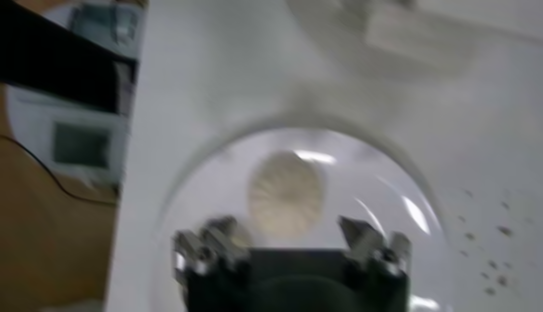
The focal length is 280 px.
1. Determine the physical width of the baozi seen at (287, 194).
Around 0.087 metres, I'd say.
